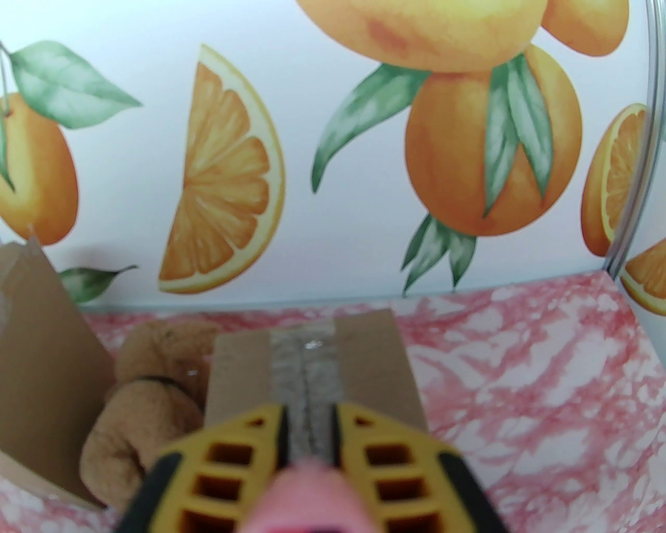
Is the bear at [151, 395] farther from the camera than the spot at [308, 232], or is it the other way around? spot at [308, 232]
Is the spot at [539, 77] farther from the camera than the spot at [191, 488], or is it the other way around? spot at [539, 77]
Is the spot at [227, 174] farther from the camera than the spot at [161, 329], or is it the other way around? spot at [227, 174]
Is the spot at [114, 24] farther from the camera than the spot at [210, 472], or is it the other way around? spot at [114, 24]
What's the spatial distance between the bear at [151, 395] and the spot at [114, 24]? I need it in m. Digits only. 0.400
